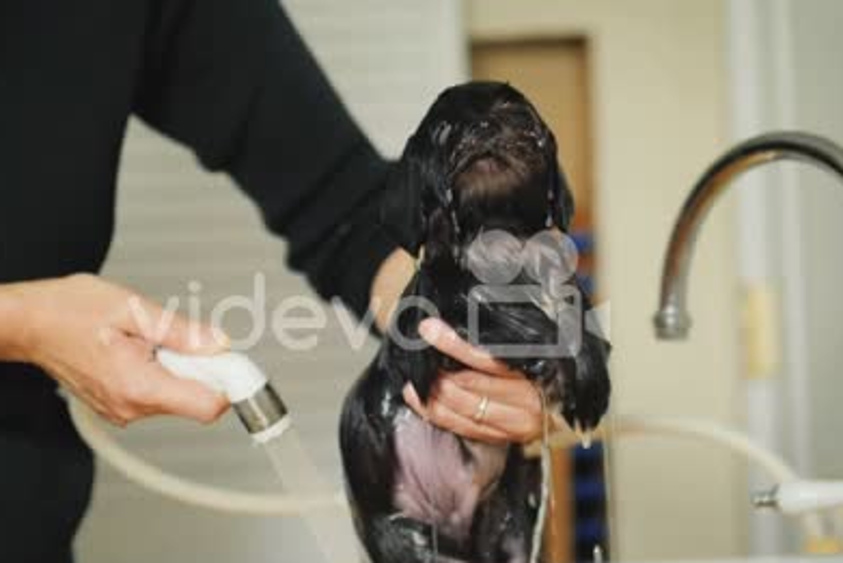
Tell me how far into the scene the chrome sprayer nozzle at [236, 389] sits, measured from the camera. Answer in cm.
Somewhere near 89 cm.
